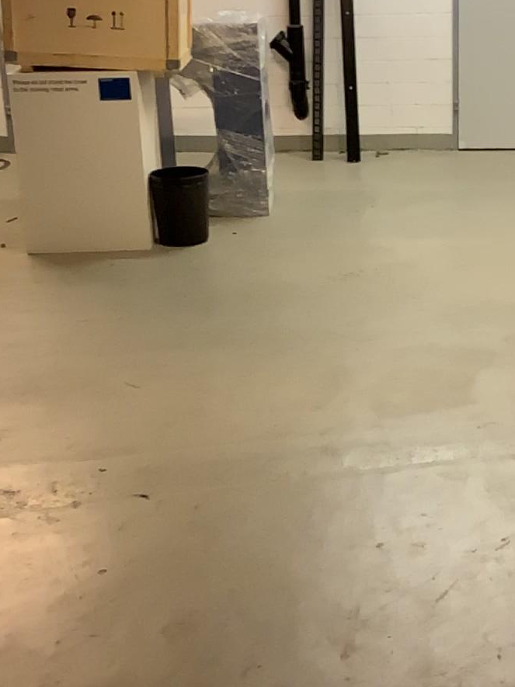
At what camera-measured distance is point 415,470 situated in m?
3.66

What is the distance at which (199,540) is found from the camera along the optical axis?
3356mm

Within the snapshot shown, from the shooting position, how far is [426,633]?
9.40ft

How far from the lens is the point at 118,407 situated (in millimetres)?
4236

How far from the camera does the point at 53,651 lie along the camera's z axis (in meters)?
2.92

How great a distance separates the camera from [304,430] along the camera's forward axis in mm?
3981

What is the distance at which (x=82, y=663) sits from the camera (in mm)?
2864

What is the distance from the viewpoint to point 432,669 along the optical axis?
274 centimetres

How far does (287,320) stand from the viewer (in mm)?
4976
